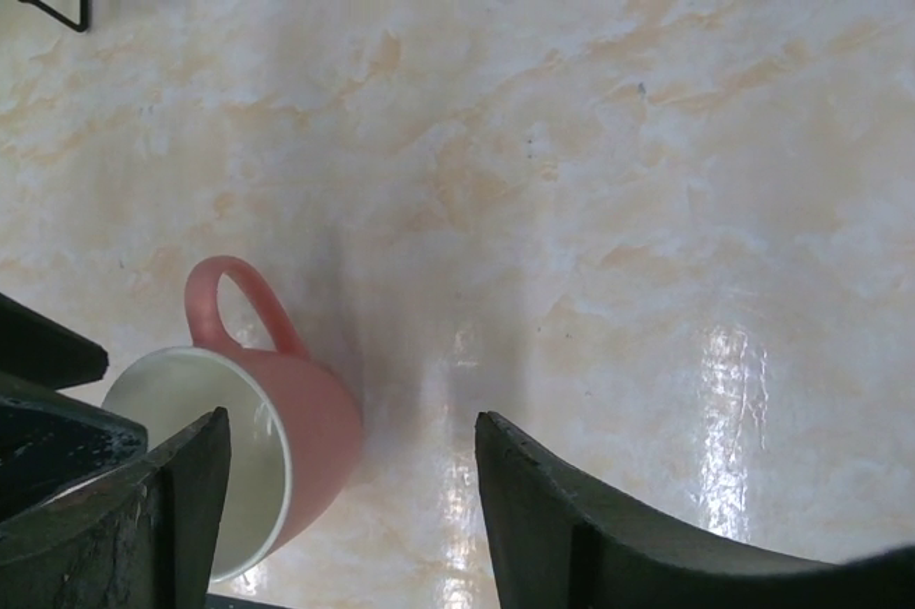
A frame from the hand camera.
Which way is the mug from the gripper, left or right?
Left.
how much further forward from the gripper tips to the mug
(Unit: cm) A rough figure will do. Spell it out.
Four centimetres.
